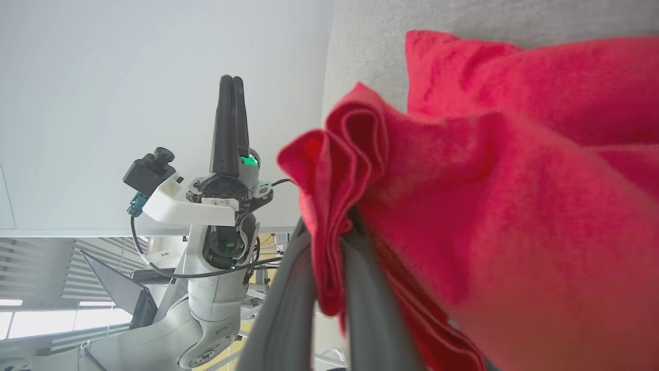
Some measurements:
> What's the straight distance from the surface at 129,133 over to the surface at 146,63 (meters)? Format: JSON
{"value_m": 0.150}
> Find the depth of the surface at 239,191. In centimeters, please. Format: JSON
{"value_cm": 22.6}
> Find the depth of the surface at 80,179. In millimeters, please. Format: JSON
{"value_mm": 512}
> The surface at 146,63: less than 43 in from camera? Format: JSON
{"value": true}
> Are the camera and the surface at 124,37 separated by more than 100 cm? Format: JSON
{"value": false}
